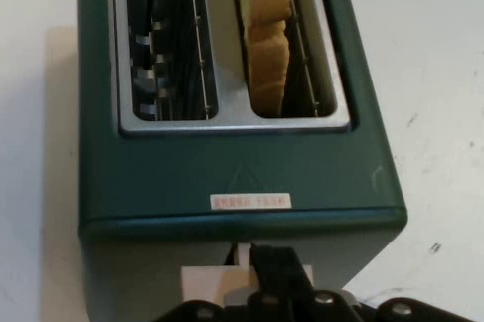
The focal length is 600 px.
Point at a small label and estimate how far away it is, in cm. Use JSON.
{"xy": [251, 202], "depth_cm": 22.1}
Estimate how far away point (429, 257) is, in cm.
38.5
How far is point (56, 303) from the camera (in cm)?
36.0
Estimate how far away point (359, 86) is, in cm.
24.8
